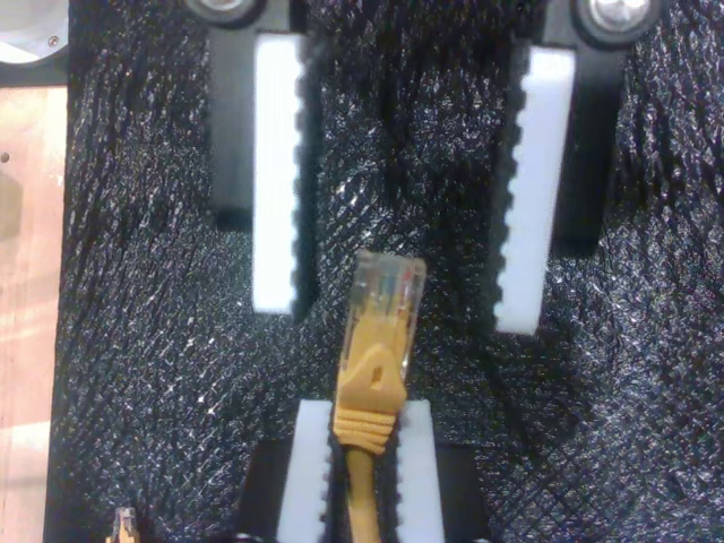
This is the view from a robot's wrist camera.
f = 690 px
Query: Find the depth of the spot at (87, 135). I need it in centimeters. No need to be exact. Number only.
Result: 41
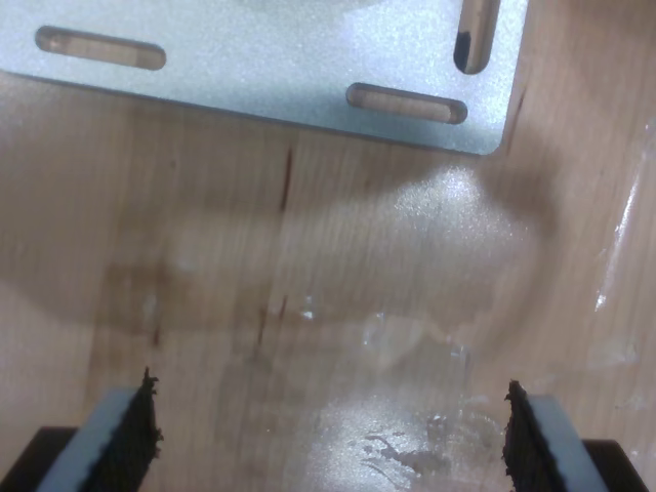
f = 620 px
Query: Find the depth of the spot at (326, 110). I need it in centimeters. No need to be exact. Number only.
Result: 16
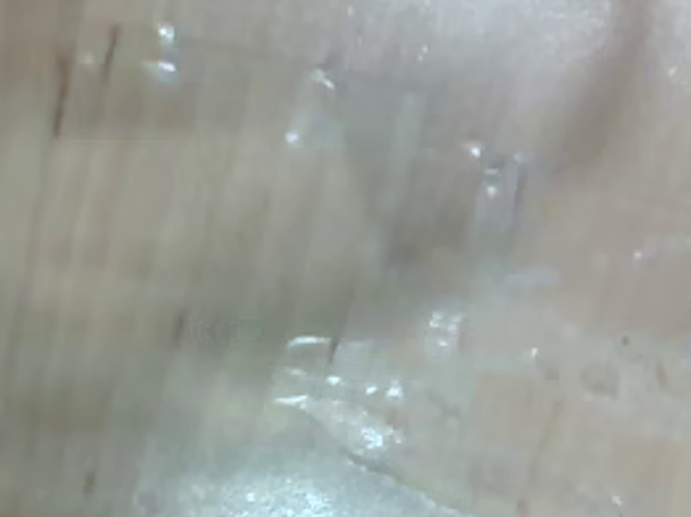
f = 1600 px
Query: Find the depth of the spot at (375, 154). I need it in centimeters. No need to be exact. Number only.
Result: 20
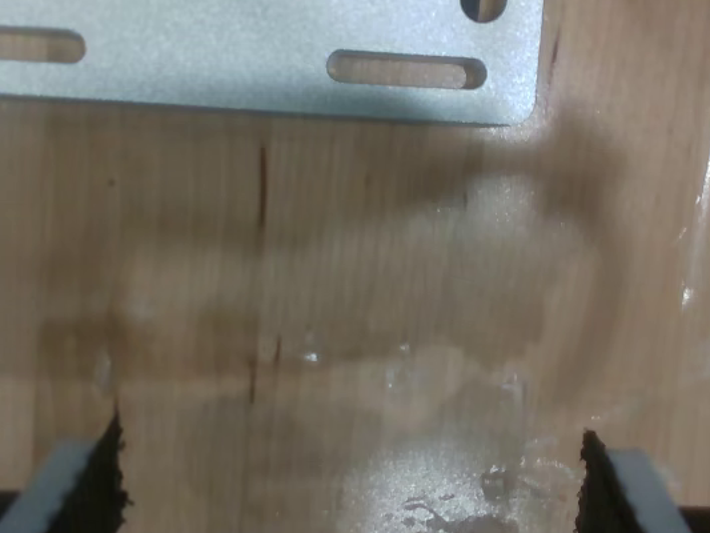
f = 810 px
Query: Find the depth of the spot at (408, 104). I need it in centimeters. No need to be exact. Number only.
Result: 16
